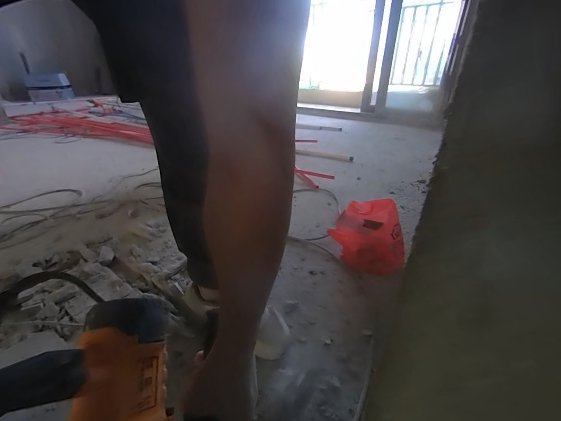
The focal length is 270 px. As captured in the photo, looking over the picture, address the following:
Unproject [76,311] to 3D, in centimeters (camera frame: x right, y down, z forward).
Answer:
(-52.6, 26.2, 69.4)

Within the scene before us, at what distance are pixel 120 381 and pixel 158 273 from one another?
24.14 inches

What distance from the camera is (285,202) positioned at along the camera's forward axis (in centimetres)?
26.5

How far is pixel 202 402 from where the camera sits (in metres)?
0.33

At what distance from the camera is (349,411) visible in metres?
0.48

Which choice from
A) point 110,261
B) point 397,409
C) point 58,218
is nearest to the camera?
point 397,409

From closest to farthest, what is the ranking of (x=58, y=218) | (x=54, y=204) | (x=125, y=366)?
1. (x=125, y=366)
2. (x=58, y=218)
3. (x=54, y=204)

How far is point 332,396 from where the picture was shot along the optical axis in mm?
509

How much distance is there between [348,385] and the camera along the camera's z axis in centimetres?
52.4

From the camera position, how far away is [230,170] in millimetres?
273

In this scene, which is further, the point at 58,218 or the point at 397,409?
the point at 58,218

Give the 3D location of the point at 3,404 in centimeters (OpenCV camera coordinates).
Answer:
(-20.7, 14.4, 20.0)

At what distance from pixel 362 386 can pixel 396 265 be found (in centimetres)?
38.3

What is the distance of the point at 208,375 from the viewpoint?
336 mm

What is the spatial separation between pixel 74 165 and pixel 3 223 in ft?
2.89

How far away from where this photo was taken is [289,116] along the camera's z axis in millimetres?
233

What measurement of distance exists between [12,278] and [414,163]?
6.560ft

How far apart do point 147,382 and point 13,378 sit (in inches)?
4.17

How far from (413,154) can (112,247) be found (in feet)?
6.05

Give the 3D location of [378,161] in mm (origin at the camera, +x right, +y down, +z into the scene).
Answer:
(624, -309, 1706)

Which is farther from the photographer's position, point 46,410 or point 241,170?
point 46,410

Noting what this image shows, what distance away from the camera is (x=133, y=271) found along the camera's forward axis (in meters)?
0.83

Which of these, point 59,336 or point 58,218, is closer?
point 59,336
